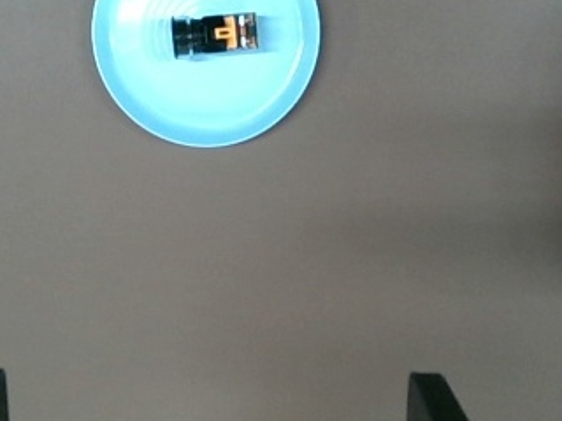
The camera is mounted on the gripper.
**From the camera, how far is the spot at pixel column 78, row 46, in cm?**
56.3 centimetres.

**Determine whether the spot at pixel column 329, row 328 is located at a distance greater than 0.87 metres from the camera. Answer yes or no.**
No.

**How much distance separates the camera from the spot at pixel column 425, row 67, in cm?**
56.8 centimetres.

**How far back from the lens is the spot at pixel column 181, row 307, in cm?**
61.6 centimetres.

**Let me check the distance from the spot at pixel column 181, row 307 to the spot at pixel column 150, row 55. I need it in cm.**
22.5 centimetres.

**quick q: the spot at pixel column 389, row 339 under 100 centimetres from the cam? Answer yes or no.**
Yes.

